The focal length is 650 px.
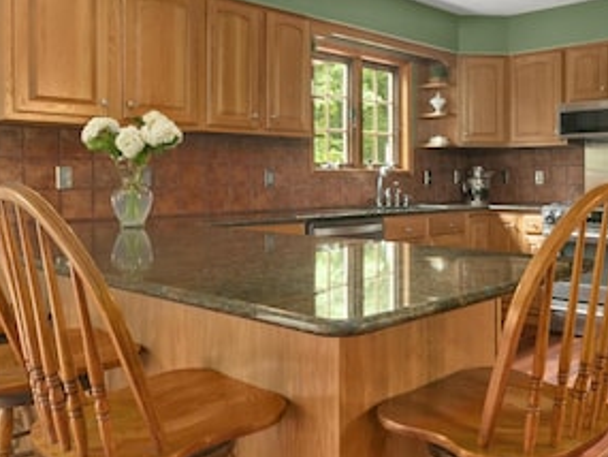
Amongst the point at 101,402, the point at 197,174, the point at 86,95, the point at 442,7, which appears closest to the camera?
the point at 101,402

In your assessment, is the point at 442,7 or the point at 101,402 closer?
the point at 101,402

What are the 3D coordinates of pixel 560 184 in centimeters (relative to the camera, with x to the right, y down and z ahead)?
(211, -36, 505)

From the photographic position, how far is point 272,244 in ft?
7.81

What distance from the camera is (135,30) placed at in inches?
138

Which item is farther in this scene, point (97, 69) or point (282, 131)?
point (282, 131)

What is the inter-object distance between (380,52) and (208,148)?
1.67 metres

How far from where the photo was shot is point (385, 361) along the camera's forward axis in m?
1.42

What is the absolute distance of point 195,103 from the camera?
372cm

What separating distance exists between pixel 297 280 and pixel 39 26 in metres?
2.25

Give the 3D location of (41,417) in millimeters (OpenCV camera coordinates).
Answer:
(-477, 357, 1388)

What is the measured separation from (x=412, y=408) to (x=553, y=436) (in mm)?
297

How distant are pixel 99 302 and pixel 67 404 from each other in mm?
263

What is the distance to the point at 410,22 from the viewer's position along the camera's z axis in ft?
15.9

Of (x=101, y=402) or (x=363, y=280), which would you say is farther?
(x=363, y=280)

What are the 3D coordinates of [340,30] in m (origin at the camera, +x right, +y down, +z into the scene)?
(0.26, -1.34, 4.41)

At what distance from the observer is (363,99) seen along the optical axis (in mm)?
4951

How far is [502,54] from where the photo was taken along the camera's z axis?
16.6 ft

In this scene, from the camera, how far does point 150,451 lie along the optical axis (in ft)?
4.16

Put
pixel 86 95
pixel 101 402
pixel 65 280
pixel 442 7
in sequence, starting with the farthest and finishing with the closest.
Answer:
pixel 442 7, pixel 86 95, pixel 65 280, pixel 101 402

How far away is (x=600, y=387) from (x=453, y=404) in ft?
1.02

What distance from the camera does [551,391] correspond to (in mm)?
1429

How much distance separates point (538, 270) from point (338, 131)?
3819 millimetres
